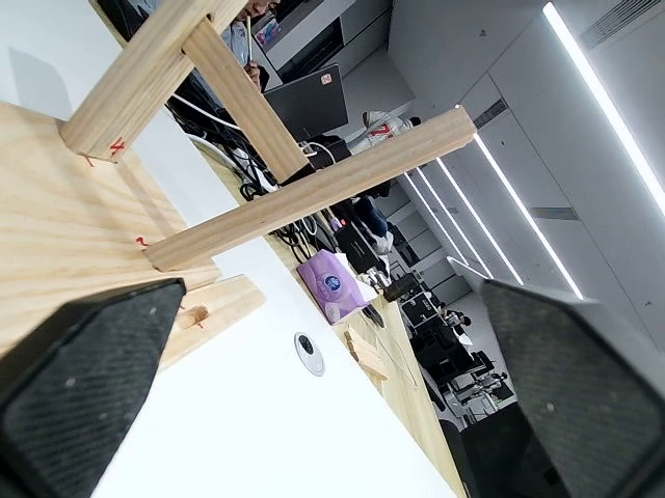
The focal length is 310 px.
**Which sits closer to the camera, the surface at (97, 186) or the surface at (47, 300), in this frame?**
That's the surface at (47, 300).

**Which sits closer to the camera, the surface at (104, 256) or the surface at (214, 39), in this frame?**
That's the surface at (104, 256).

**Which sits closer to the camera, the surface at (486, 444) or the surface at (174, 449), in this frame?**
That's the surface at (174, 449).

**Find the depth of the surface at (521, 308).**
3.0 inches from the camera.

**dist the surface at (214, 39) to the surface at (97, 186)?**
I'd say 4.7 inches.

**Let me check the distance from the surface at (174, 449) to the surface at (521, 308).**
Straight line: 7.2 inches.

